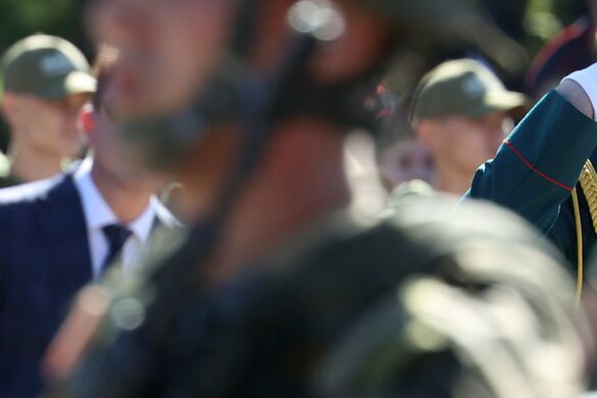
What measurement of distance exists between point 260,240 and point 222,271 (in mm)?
76

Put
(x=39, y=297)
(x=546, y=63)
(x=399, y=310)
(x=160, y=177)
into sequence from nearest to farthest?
1. (x=399, y=310)
2. (x=160, y=177)
3. (x=39, y=297)
4. (x=546, y=63)

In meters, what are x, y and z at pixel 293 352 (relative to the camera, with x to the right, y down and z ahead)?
(-0.01, 0.18, 4.53)

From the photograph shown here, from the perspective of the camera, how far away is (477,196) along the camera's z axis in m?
9.01

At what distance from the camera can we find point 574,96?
888cm

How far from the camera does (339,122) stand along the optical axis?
484 centimetres

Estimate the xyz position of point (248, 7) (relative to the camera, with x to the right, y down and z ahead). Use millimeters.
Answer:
(-61, -235, 4688)

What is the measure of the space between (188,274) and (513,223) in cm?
42

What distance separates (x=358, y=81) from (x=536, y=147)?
405cm

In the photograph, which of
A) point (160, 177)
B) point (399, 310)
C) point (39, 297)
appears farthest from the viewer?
point (39, 297)

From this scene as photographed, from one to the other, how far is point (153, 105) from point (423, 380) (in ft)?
2.69

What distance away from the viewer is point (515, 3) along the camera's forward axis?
3697 cm

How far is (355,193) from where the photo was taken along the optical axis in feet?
16.2

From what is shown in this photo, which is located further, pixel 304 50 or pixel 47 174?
pixel 47 174

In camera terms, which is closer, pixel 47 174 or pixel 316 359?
pixel 316 359

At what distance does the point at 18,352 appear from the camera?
1122 centimetres

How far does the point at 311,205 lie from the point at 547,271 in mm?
361

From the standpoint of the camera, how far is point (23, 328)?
1123 cm

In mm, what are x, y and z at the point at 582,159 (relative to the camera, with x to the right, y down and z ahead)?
(658, -92, 8860)

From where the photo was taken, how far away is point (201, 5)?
474 centimetres

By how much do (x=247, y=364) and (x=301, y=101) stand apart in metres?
0.41

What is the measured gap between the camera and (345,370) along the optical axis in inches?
164

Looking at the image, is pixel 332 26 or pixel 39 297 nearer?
pixel 332 26
